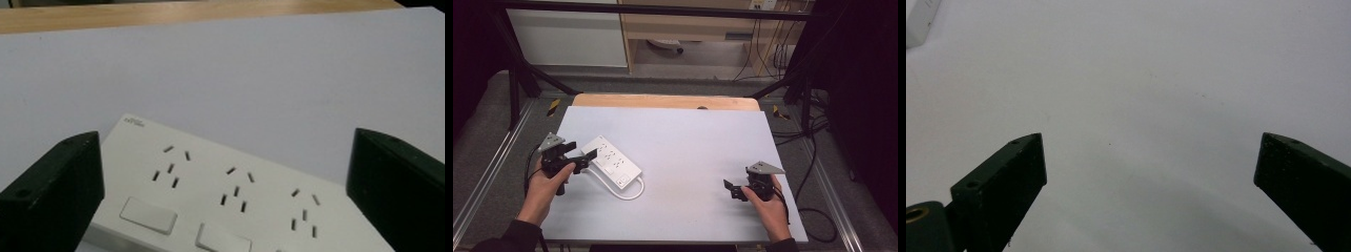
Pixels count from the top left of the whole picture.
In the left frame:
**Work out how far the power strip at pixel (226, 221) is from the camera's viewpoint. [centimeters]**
17.9

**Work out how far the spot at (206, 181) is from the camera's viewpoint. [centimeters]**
19.5

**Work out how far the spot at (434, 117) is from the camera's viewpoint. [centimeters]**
35.8

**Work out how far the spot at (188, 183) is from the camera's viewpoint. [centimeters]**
19.1

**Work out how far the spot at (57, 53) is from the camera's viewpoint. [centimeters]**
28.8

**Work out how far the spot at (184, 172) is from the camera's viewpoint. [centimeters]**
19.5

